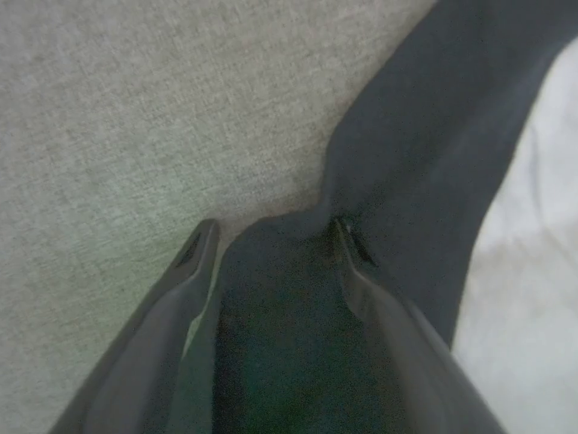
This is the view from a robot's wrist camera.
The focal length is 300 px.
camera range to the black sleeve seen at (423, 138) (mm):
106
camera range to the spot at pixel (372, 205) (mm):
112
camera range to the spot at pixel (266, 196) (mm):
106
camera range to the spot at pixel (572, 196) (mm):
108
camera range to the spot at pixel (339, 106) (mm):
98
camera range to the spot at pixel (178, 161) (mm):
101
